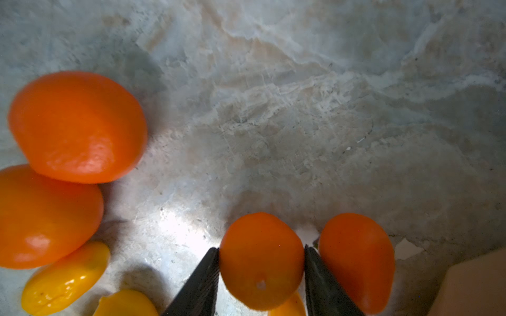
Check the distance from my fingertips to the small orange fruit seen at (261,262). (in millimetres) Roughly 18 millimetres.
